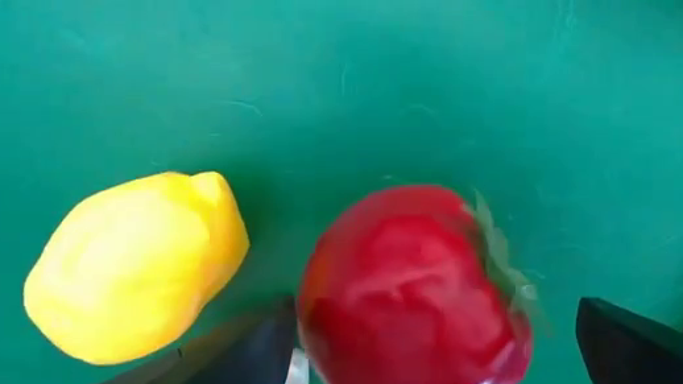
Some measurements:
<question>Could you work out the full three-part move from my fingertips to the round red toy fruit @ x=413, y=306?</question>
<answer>Left: 0.008 m, up: 0.006 m, back: 0.007 m.</answer>
